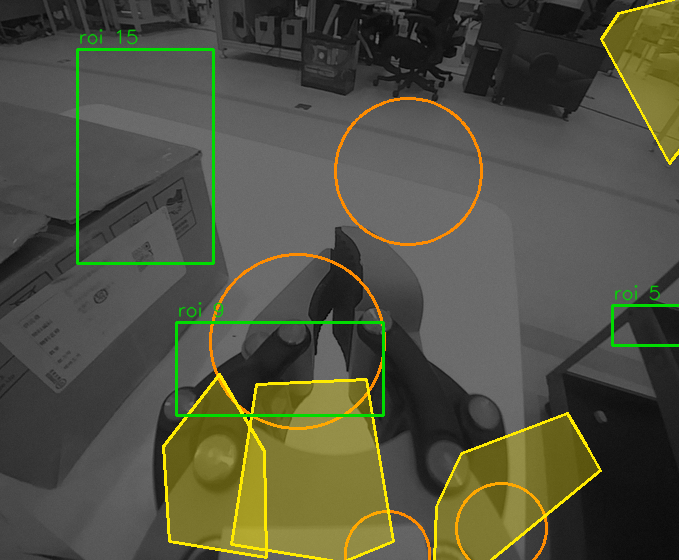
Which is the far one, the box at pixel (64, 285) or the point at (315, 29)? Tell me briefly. Farther: the point at (315, 29)
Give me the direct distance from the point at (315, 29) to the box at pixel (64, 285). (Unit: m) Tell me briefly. Straight line: 3.54 m.
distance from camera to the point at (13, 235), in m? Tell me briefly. 0.16 m, roughly.
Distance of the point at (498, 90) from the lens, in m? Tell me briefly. The depth is 2.91 m.
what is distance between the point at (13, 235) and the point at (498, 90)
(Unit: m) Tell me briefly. Best guess: 3.80 m.
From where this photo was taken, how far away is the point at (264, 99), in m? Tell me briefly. Looks like 2.42 m.
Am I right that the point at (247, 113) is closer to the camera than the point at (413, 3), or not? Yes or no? Yes
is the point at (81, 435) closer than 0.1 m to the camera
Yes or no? No
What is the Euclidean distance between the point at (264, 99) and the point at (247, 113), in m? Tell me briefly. Close to 0.34 m.
